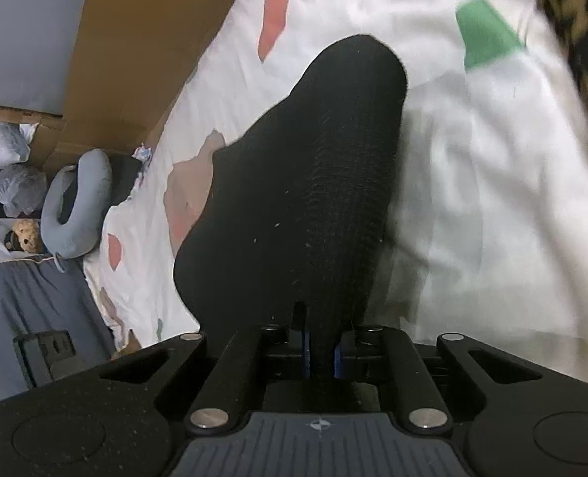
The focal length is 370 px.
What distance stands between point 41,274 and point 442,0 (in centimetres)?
101.5

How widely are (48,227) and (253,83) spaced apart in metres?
0.78

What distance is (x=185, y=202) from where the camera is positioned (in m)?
0.45

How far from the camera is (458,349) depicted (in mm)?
79

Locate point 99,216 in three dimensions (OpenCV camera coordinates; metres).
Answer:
(-0.434, -0.044, 0.745)

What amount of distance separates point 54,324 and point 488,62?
1.00 metres

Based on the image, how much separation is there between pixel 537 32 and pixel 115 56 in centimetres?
61.6

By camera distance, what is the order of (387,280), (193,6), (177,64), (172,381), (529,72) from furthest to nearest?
(177,64), (193,6), (387,280), (529,72), (172,381)

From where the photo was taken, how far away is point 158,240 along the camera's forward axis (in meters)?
0.56

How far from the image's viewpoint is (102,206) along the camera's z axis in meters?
0.74

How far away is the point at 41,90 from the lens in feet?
2.06

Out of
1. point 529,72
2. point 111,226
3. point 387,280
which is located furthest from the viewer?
point 111,226

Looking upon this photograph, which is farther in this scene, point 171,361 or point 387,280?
point 387,280

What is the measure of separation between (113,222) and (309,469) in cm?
76.5

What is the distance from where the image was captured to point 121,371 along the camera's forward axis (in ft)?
0.23

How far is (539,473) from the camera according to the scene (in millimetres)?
37

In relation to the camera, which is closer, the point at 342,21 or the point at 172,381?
the point at 172,381

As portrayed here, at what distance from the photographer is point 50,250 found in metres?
0.79

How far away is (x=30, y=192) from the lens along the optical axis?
2.615 feet

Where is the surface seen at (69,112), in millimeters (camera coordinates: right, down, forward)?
(-481, -258, 651)

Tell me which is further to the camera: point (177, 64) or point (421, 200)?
point (177, 64)

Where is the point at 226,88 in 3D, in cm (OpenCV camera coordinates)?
(-7.8, -16.5, 38.5)

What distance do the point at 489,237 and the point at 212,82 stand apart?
0.39 metres
